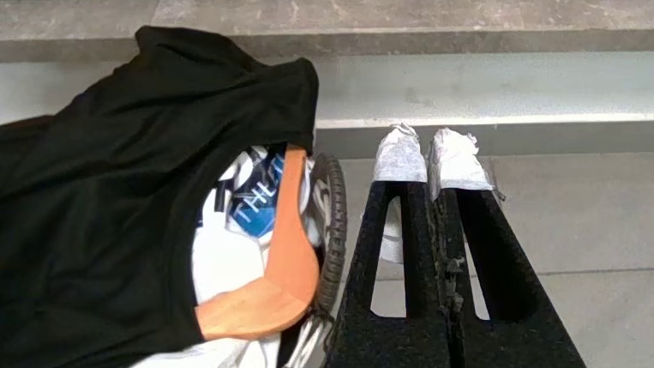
What's the distance from my viewpoint to the black garment at (42,217)? Measure in centimeters. Answer in JSON.
Answer:
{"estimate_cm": 44.4}
What depth does the camera see the surface at (213,163) at? Measure in centimeters. Answer in JSON.
Answer:
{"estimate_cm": 46.3}
please estimate depth for the surface at (588,277)
Measure in centimeters. Answer in JSON.
Answer:
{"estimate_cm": 80.4}
